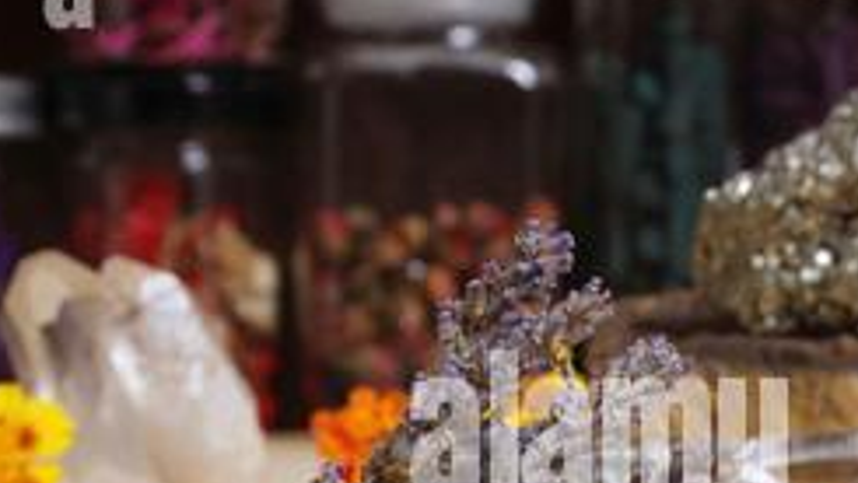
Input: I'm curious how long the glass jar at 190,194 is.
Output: ~4.0 inches.
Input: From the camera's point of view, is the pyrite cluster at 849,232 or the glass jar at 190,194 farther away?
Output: The glass jar.
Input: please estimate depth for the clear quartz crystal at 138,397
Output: ~30.5 inches.
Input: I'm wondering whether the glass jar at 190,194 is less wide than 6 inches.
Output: Yep.
